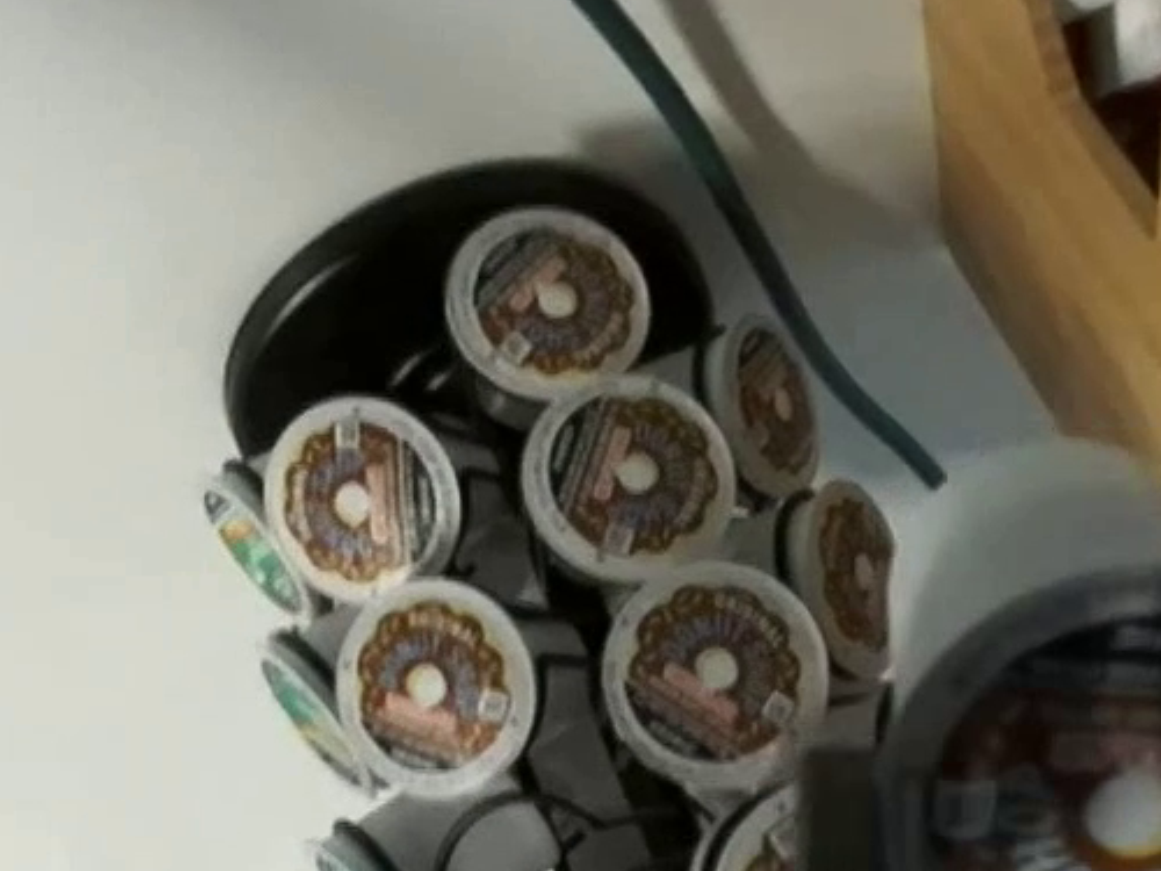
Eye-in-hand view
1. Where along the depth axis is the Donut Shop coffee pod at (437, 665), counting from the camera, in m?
Maybe 0.391 m.
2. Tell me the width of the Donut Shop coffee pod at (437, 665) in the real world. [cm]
About 4.7 cm.
